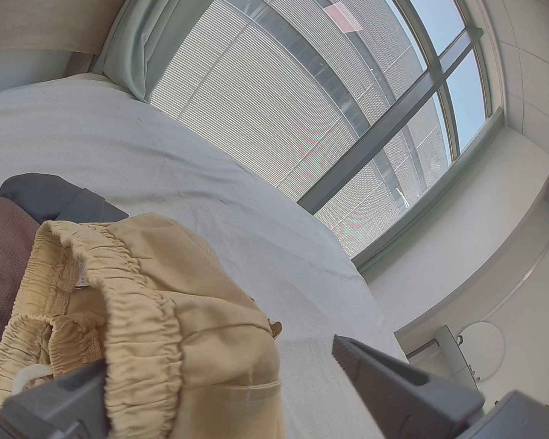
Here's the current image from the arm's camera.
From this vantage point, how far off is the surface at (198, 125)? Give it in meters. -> 1.005 meters
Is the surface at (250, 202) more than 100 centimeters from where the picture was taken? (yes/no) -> no
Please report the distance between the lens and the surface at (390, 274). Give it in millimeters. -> 1901 millimeters
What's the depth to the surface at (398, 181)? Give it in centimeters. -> 169.8 centimeters
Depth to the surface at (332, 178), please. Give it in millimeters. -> 1494 millimeters
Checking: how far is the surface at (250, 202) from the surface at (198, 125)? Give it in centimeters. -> 66.3 centimeters
